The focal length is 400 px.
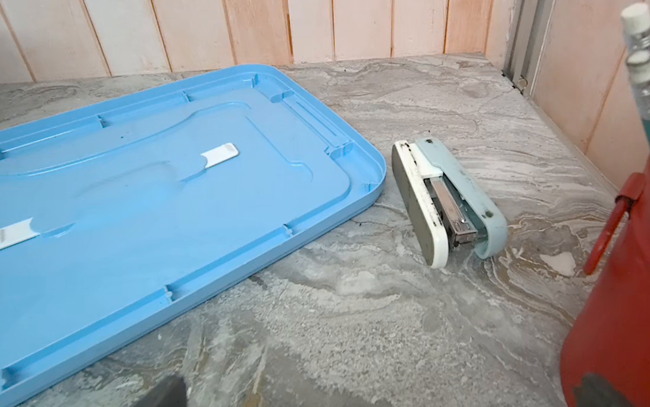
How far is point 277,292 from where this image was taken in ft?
0.81

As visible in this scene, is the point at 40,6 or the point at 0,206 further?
the point at 40,6

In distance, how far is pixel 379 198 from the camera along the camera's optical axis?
298 millimetres

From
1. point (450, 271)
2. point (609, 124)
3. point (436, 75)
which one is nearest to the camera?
point (450, 271)

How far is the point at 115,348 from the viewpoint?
0.23 m

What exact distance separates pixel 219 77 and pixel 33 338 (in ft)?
0.90

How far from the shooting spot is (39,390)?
8.54 inches

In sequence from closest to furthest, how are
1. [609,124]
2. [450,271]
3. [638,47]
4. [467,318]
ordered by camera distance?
[638,47], [467,318], [450,271], [609,124]

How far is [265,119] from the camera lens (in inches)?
14.83

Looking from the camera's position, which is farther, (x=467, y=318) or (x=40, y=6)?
(x=40, y=6)

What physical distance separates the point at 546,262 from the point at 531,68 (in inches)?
12.25

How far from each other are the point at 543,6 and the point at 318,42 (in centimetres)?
26.4

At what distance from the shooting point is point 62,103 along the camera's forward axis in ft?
1.43

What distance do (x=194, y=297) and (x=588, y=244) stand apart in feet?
0.81

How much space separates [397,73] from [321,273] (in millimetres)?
276

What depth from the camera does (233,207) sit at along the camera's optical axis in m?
0.30

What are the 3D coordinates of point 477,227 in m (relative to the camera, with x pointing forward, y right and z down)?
(0.237, 0.094, 0.014)

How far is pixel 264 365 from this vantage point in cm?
21.8

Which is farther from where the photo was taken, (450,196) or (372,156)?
(372,156)

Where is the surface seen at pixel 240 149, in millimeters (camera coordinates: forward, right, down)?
(347, -69, -44)

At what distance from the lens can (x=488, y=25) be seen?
0.46 metres

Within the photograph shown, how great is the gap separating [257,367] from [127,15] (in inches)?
15.29

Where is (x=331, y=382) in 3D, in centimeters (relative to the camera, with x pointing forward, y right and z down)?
(20.7, 0.5, 8.2)
